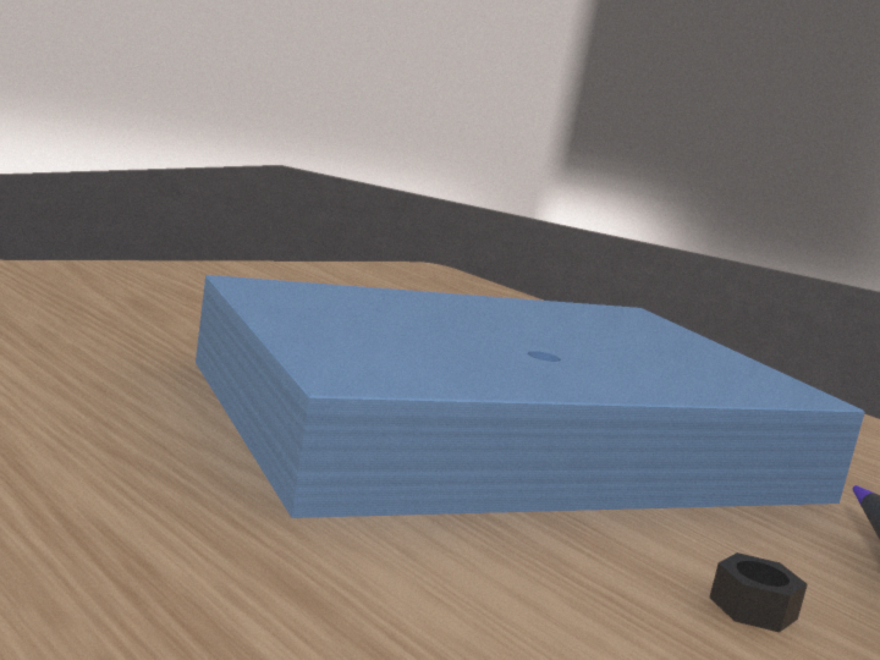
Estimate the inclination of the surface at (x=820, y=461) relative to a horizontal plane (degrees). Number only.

90

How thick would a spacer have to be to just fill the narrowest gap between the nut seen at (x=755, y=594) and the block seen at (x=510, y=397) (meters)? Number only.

0.04

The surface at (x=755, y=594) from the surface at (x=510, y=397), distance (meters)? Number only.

0.07

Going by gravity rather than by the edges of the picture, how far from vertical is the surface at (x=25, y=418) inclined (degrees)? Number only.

90

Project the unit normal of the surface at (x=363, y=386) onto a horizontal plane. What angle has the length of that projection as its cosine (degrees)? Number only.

90

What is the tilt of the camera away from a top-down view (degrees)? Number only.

77

